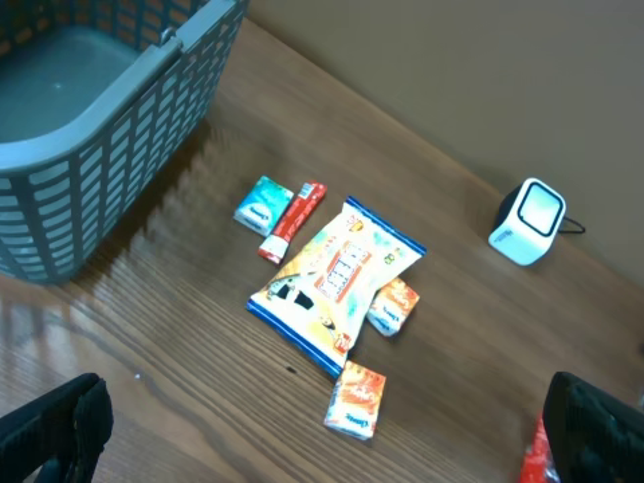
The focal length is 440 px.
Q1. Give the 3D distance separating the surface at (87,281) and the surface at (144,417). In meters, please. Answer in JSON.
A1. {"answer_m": 0.161}

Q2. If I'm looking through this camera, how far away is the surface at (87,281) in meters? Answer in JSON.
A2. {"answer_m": 0.478}

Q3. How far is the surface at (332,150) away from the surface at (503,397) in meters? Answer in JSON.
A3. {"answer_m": 0.451}

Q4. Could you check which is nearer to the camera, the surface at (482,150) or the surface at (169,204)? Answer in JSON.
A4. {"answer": "surface at (169,204)"}

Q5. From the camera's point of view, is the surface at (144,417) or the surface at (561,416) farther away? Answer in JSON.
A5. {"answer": "surface at (144,417)"}

